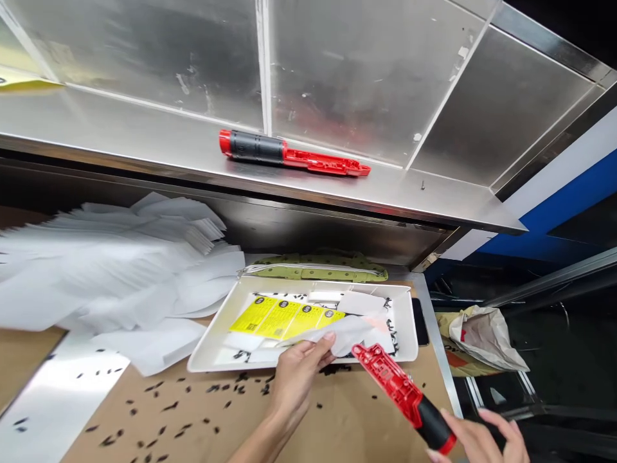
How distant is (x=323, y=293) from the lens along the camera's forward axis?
524 millimetres

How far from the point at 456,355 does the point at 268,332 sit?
82.3 cm

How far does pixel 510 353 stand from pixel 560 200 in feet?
2.72

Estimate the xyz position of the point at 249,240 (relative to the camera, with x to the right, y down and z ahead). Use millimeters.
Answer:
(-136, 30, 636)

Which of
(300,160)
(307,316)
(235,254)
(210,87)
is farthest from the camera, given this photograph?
(235,254)

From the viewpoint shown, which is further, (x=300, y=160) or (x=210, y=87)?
(x=210, y=87)

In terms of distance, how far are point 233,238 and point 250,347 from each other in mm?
321

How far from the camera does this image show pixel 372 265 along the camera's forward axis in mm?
496

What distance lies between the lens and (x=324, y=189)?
0.864 ft

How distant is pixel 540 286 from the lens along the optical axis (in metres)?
0.53

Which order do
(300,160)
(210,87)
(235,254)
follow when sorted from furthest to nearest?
(235,254), (210,87), (300,160)

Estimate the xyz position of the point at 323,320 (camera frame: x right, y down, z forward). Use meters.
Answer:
(0.033, 0.257, 0.483)

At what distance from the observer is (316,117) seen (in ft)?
0.98

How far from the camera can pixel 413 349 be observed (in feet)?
1.25

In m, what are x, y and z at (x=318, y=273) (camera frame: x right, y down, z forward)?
(0.023, 0.119, 0.476)

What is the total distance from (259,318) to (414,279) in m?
0.42

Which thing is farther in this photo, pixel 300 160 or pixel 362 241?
pixel 362 241

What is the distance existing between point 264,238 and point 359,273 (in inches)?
10.96

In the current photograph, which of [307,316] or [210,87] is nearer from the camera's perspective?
[210,87]

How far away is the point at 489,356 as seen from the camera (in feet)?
1.83

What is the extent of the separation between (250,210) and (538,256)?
99.0 centimetres

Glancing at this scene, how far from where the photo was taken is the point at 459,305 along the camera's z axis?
1169 millimetres

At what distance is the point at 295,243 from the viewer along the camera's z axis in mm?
629
